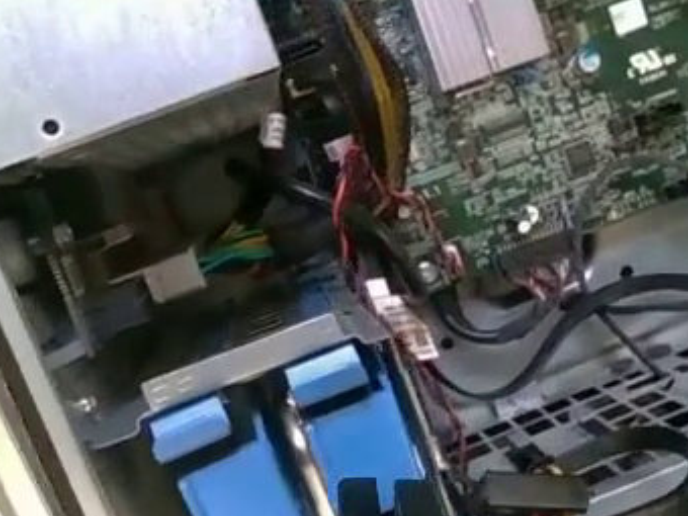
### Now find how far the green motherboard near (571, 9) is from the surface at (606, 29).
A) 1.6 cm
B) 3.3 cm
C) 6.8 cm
A

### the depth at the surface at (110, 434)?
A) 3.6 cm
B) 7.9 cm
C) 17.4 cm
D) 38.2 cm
C

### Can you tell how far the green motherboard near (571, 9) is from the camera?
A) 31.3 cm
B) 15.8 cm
A

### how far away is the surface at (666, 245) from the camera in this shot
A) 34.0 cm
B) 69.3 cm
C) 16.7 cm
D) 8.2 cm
A

